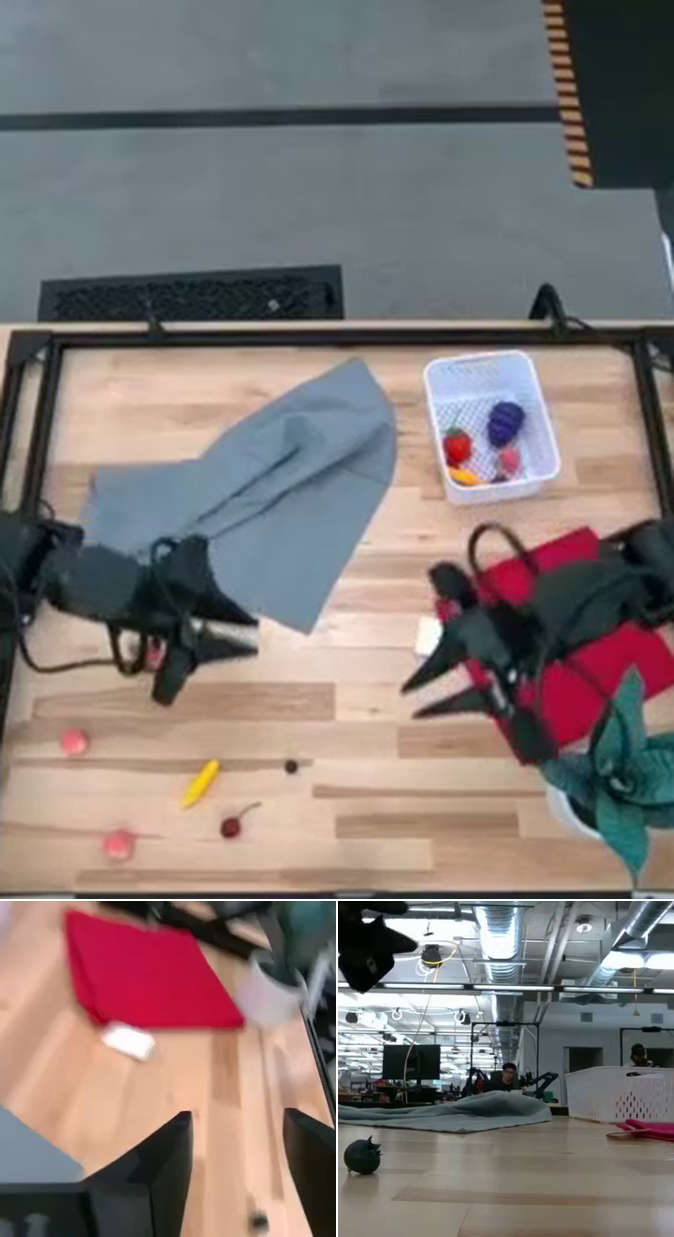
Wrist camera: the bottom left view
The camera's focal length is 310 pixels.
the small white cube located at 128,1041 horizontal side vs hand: left
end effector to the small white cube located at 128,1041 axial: 0.24 meters
